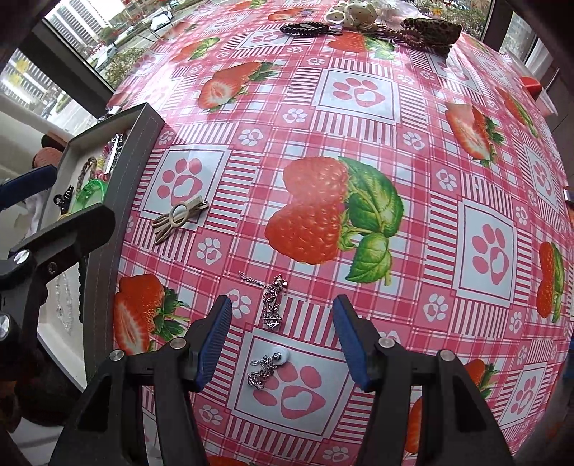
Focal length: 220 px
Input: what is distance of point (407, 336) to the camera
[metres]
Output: 0.114 m
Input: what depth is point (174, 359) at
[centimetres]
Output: 6.4 cm
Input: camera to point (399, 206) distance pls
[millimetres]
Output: 131 mm
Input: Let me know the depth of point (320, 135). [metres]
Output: 0.153 m
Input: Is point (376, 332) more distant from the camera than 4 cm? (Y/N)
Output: Y
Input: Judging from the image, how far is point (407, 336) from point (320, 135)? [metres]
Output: 0.155 m
